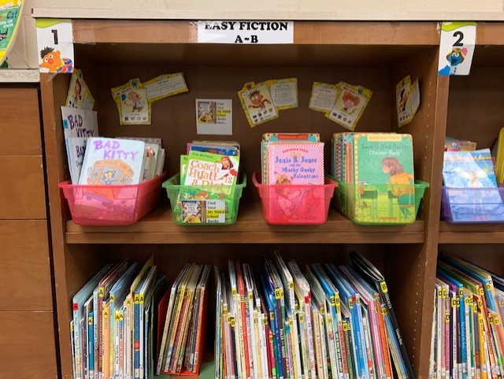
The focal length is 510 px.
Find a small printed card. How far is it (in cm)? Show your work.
Position in the image: (457, 48)
Endpoints: (451, 74), (461, 22)
Size in the image = sqrt((461 - 451)^2 + (74 - 22)^2) = 53 px
Physical size ≈ 11.9 cm
Distance = focal length * physical size / size in the image = 510 * 11.9 / 53 = 114.5 cm
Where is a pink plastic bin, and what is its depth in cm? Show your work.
Position in the image: (112, 202)
Endpoints: (68, 206), (158, 198)
Size in the image = sqrt((158 - 68)^2 + (206 - 198)^2) = 90 px
Physical size ≈ 20.4 cm
Distance = focal length * physical size / size in the image = 510 * 20.4 / 90 = 115.6 cm
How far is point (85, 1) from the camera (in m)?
1.541
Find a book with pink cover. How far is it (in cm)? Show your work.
Position in the image: (295, 163)
Endpoints: (267, 164), (323, 162)
Size in the image = sqrt((323 - 267)^2 + (164 - 162)^2) = 56 px
Physical size ≈ 12.9 cm
Distance = focal length * physical size / size in the image = 510 * 12.9 / 56 = 117.5 cm
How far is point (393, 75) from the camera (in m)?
1.443
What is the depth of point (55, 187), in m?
1.165
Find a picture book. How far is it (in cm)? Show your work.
Position in the image: (77, 136)
Endpoints: (74, 183), (79, 109)
Size in the image = sqrt((79 - 74)^2 + (183 - 109)^2) = 74 px
Physical size ≈ 18.0 cm
Distance = focal length * physical size / size in the image = 510 * 18.0 / 74 = 124.1 cm
